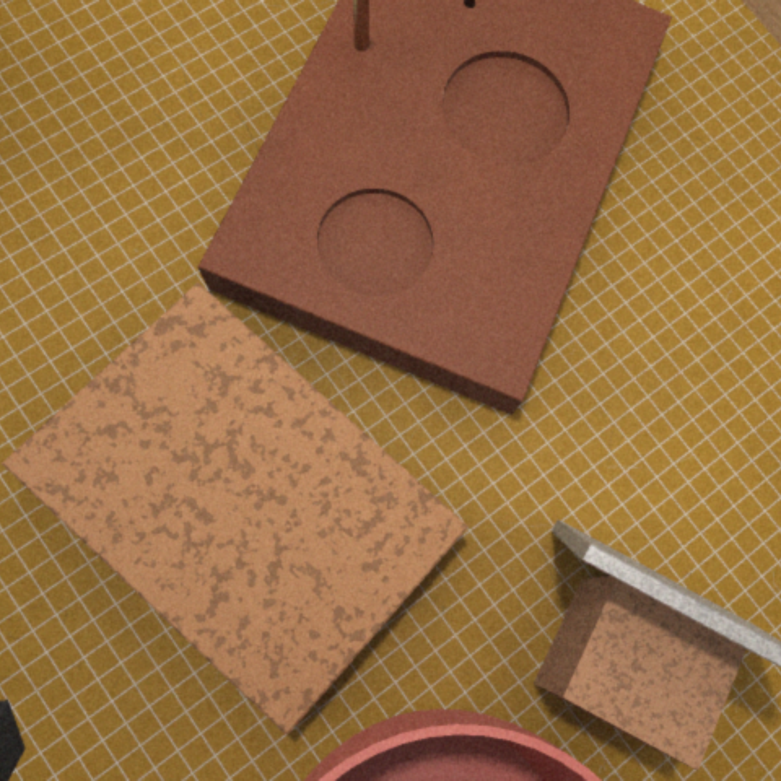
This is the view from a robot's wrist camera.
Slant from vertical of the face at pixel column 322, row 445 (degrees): 90
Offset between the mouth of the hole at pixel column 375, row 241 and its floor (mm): 4
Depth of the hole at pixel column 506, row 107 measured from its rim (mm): 4
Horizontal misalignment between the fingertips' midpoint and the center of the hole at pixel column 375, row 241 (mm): 143
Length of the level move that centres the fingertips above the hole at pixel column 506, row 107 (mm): 207
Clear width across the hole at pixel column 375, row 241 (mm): 44
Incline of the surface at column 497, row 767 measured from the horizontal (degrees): 0
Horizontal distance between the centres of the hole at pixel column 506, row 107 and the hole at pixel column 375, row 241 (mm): 79
